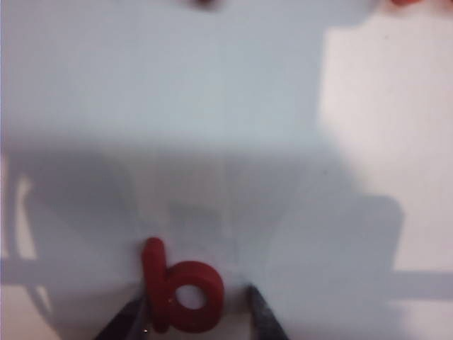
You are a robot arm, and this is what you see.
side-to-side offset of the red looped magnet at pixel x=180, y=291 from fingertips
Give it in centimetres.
left by 0.6
